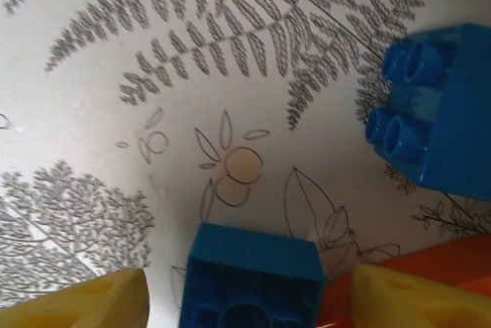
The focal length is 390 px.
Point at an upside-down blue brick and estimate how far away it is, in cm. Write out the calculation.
Location: (248, 291)
Edges: (182, 298), (317, 317)
Apparent size = sqrt((317 - 182)^2 + (317 - 298)^2) = 136 px
True size ≈ 3.2 cm
Depth = focal length * true size / apparent size = 390 * 3.2 / 136 = 9.2 cm
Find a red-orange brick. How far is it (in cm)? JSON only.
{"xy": [440, 267], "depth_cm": 9.8}
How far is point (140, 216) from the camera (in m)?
0.111
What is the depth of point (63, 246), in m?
0.114
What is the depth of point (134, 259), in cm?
11.3
